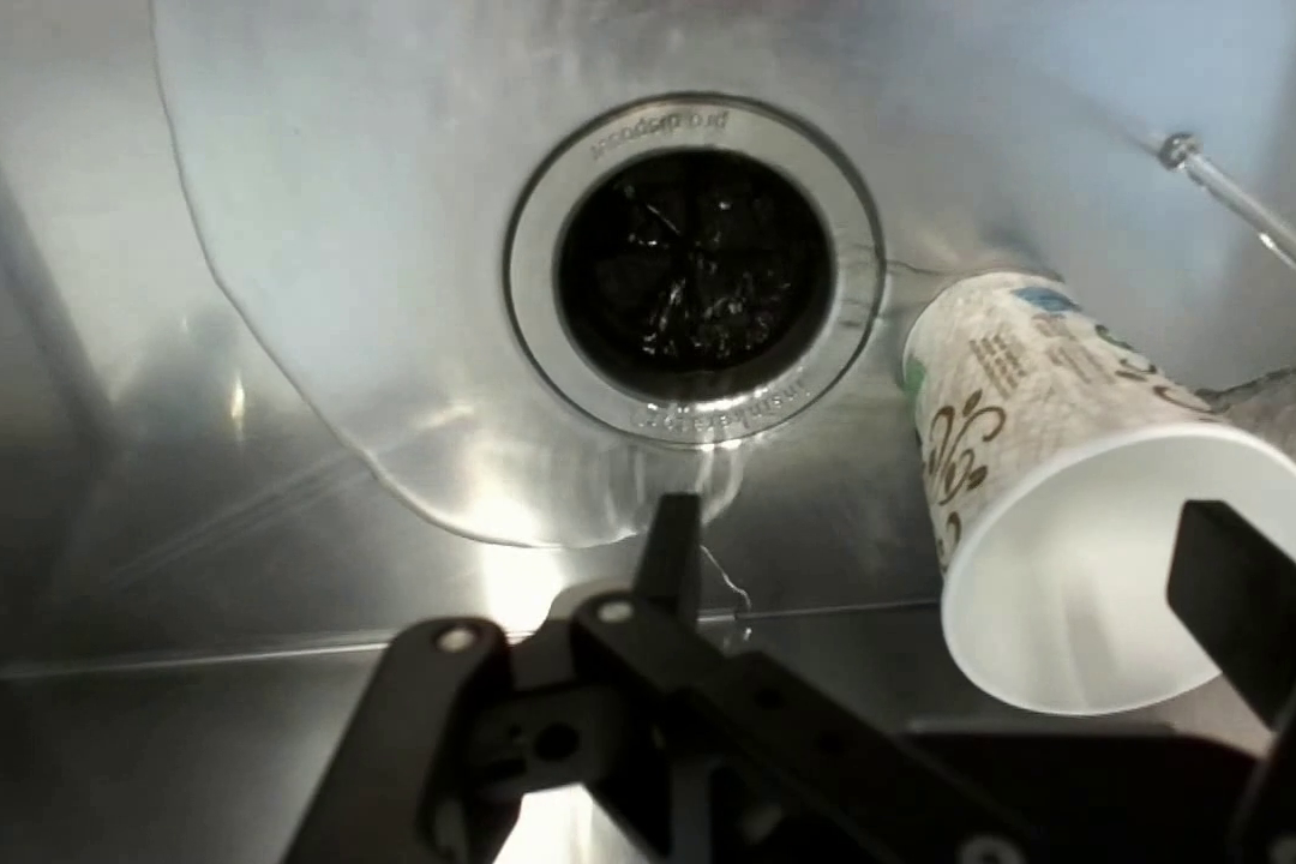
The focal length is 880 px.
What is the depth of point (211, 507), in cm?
29.7
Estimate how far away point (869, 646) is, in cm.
34.5
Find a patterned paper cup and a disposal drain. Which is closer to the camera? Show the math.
Patterned paper cup: at (1050, 402), depth ≈ 20.3 cm
Disposal drain: at (696, 276), depth ≈ 29.0 cm
Comparison: 20.3 < 29.0
Closer: patterned paper cup
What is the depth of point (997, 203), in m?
0.276
